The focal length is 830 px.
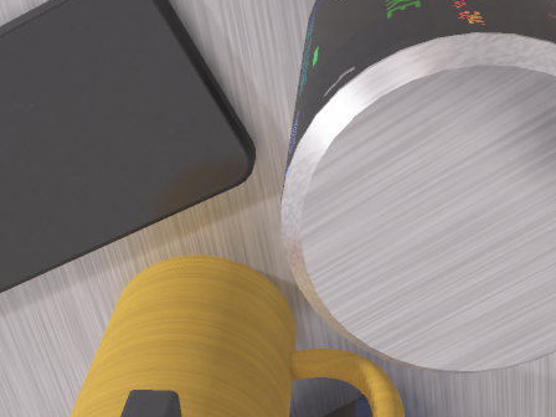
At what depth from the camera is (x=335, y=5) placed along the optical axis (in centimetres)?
20.1

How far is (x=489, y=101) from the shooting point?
14.1 centimetres

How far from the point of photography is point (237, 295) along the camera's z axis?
0.275 m

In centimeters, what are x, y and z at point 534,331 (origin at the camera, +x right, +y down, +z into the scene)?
(5.2, 2.5, 16.3)

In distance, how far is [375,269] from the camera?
0.159 metres

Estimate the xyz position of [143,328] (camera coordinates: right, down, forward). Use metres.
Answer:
(-0.041, 0.036, 0.258)

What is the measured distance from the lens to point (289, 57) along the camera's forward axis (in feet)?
0.835

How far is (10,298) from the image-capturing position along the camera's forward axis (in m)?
0.305

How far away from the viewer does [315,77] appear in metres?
0.170

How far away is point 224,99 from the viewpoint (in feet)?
0.844

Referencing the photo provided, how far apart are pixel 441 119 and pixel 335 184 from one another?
2.2 centimetres

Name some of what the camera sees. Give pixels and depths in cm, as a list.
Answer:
- can (463, 163): 14.7 cm
- phone (30, 152): 26.7 cm
- mug (226, 401): 23.2 cm
